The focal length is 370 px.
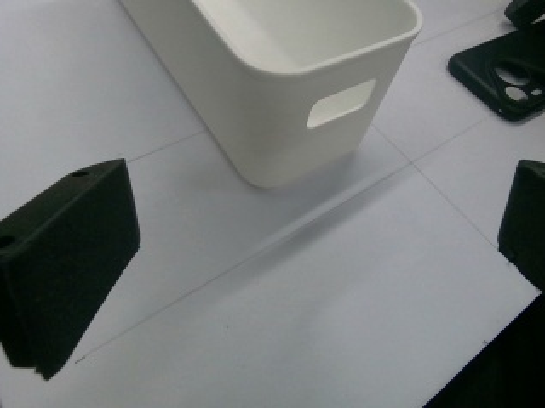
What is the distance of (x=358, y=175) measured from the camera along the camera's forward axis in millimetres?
234

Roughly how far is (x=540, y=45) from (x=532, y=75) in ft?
0.158

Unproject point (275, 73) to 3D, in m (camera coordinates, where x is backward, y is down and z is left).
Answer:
(-0.138, -0.049, -0.001)

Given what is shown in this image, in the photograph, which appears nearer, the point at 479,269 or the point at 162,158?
the point at 479,269

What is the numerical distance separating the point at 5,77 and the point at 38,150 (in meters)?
0.073

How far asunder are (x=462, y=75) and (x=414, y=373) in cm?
23.2

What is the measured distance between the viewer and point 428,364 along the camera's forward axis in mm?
176

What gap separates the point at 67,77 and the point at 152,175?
0.348ft

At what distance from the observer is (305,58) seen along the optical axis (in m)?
0.271

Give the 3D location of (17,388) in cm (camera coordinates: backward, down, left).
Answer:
(-15.9, 7.7, 10.6)

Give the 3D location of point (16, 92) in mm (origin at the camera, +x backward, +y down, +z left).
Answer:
(-248, -73, 167)

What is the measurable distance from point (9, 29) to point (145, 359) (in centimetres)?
26.6

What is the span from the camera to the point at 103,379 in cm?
16.3

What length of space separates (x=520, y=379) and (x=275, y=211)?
0.151 m

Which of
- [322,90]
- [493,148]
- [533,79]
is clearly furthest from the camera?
[533,79]

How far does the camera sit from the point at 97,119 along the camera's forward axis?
0.241 metres

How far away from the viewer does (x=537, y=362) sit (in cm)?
17.8

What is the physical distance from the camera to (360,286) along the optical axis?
0.195 metres

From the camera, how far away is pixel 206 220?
209 millimetres

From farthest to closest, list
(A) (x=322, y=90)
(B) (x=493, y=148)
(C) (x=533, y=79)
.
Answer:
(C) (x=533, y=79), (B) (x=493, y=148), (A) (x=322, y=90)

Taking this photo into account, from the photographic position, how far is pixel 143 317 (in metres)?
0.179

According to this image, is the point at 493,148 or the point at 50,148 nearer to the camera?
the point at 50,148

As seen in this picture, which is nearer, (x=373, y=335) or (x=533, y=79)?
(x=373, y=335)
